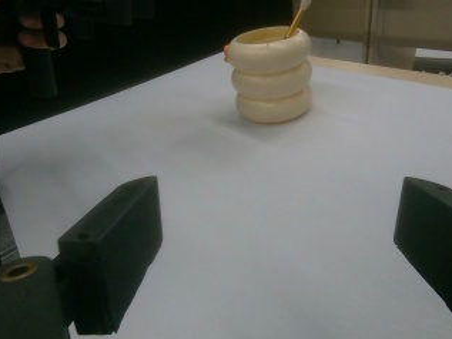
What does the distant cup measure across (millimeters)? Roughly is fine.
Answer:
97 millimetres.
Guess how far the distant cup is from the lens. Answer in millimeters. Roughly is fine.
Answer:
361 millimetres.
